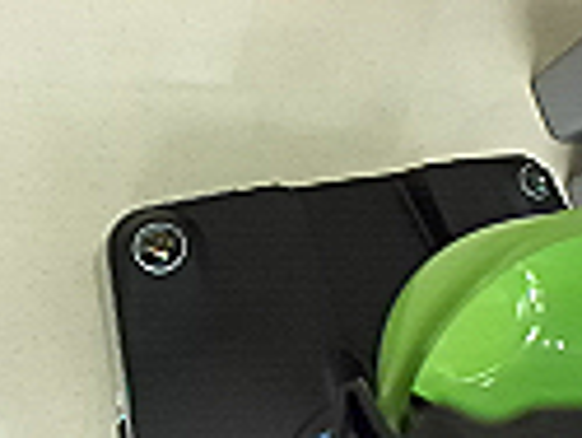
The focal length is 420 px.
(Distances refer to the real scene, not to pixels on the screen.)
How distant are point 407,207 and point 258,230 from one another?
0.246 meters

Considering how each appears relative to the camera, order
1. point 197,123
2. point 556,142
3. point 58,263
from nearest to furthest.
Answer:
point 58,263, point 197,123, point 556,142

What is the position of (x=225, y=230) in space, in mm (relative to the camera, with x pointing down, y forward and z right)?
(13, 486, -74)

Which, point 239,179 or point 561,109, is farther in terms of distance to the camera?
point 561,109

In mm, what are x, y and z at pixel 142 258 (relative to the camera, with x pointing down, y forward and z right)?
(42, 449, -157)

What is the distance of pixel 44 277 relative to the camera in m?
0.602

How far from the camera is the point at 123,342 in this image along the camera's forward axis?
1.379 feet

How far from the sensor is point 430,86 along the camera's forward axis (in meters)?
0.915

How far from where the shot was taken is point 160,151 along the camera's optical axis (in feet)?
2.504

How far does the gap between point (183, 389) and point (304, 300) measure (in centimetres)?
15.2

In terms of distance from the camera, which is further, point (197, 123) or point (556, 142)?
point (556, 142)

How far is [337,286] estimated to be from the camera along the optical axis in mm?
525

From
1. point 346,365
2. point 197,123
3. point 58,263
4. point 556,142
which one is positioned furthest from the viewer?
point 556,142

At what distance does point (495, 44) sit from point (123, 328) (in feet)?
3.707

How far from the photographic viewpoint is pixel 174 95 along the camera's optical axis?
2.766 ft

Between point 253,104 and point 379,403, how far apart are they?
0.748 m

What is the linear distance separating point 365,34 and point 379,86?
187 mm

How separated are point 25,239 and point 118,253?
26.8 cm

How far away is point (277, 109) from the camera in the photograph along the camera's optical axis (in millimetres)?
829

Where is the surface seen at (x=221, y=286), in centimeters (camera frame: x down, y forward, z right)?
(7.3, 46.1, -7.6)

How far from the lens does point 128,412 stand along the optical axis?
0.405 m

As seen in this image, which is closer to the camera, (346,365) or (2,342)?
(346,365)

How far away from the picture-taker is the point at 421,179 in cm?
61.0
